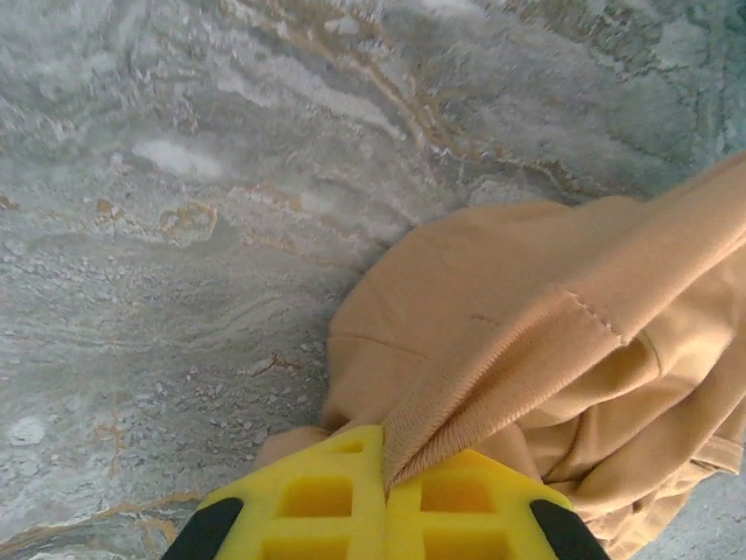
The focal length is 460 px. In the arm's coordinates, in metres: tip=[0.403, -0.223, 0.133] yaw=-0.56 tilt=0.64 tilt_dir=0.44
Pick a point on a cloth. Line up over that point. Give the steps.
Cloth: pixel (561, 341)
Going straight down, the gripper lands at: (287, 382)
Gap right in the picture ≈ 0.018 m
Gap up in the picture ≈ 0.023 m
Picture right, in the arm's axes = (cos(yaw), sin(yaw)) = (cos(-0.56), sin(-0.56)) = (0.847, -0.531)
Picture up, in the arm's axes = (-sin(yaw), cos(yaw)) = (0.531, 0.847)
Move = gap right × picture right + gap up × picture up = 0.018 × (0.847, -0.531) + 0.023 × (0.531, 0.847) = (0.027, 0.010) m
Goal = tip + move = (0.403, -0.223) + (0.027, 0.010) = (0.430, -0.213) m
Distance to move = √(0.027² + 0.010²) = 0.029 m
Lined up before the move (within 0.02 m)? 0.029 ≥ 0.02, so no
